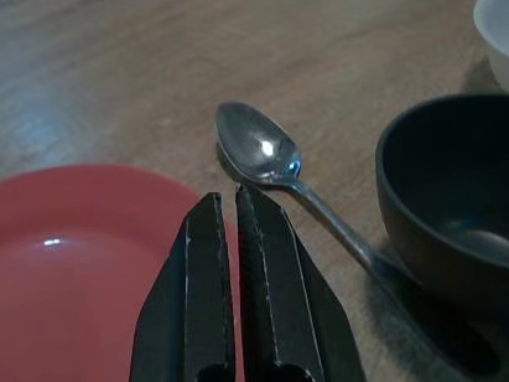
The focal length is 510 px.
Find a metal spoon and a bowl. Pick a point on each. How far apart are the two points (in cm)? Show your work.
Metal spoon: at (259, 149), depth: about 27.9 cm
Bowl: at (507, 11), depth: about 30.2 cm
Difference in the image plane: about 17.2 cm
Depth difference = 30.2 - 27.9 = 2.3 cm
Straight-line distance = sqrt(difference in the image plane^2 + depth difference^2) = sqrt(17.2^2 + 2.3^2) = 17.4 cm
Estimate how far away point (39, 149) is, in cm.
33.0
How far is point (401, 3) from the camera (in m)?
0.405
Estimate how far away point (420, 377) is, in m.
0.183
